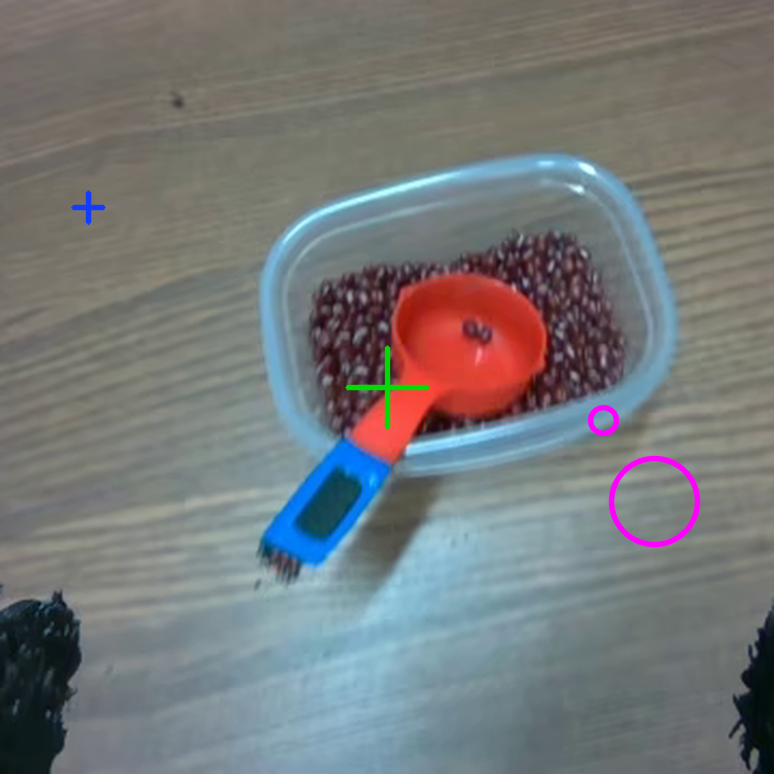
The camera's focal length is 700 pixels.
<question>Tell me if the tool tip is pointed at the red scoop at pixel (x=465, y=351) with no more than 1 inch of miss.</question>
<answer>no</answer>
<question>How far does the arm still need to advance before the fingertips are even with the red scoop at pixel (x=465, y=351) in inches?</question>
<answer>about 8.6 inches</answer>
